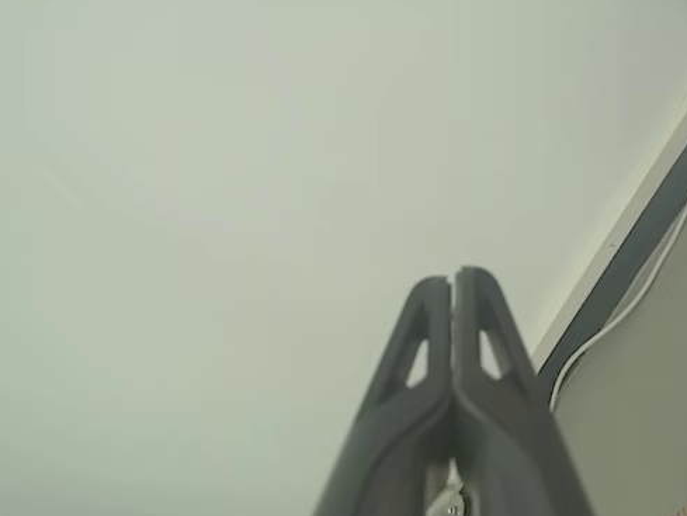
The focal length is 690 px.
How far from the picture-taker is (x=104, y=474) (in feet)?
3.06

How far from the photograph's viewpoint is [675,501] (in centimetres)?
66.4

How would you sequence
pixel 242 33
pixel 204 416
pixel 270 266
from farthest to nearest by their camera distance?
1. pixel 204 416
2. pixel 270 266
3. pixel 242 33

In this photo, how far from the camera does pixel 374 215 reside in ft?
2.46

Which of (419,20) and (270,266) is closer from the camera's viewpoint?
(419,20)

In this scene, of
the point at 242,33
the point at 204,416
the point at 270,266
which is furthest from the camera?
the point at 204,416

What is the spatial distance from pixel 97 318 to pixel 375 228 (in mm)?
316

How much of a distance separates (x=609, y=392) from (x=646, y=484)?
127 millimetres

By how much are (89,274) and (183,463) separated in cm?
30.4

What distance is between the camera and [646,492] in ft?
2.33

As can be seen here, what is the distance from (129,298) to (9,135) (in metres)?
0.20

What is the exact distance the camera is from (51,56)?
0.64 meters

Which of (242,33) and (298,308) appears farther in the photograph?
(298,308)

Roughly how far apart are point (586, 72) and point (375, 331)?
1.260 ft

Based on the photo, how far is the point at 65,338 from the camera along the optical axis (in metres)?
0.81

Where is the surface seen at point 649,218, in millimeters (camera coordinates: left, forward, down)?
(-356, 774, -46)

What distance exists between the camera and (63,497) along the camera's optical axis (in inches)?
37.35

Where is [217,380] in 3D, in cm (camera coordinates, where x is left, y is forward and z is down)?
(15.0, 86.4, 14.4)

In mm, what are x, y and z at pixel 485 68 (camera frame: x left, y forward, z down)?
(-137, 664, -187)

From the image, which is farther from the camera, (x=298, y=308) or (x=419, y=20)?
(x=298, y=308)

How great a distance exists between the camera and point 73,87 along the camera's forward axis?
0.65 meters

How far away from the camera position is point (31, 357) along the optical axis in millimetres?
824

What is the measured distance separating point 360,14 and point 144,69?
0.20 m
